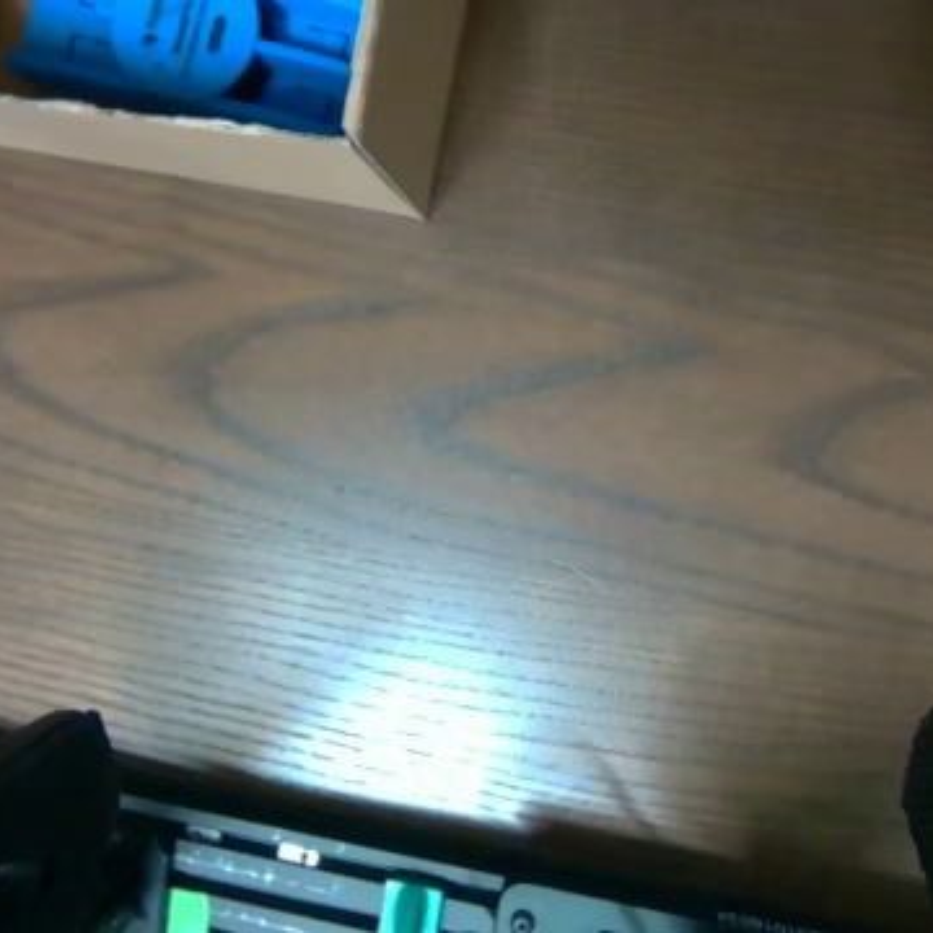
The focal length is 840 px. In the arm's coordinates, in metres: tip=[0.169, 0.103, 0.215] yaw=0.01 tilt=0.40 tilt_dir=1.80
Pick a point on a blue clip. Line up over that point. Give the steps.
Blue clip: pixel (231, 60)
Going straight down, the gripper lands at: (561, 534)
Gap right in the picture ≈ -0.116 m
Gap up in the picture ≈ 0.169 m
Picture right, in the arm's axes = (cos(yaw), sin(yaw)) = (cos(0.01), sin(0.01)) = (1.000, 0.010)
Picture up, in the arm's axes = (-sin(yaw), cos(yaw)) = (-0.010, 1.000)
Move = gap right × picture right + gap up × picture up = -0.116 × (1.000, 0.010) + 0.169 × (-0.010, 1.000) = (-0.118, 0.168) m
Target = tip + move = (0.169, 0.103) + (-0.118, 0.168) = (0.051, 0.271) m
Length of the move = √((-0.118)² + 0.168²) = 0.205 m
Already lined up (within 0.02 m)? 0.205 ≥ 0.02, so no
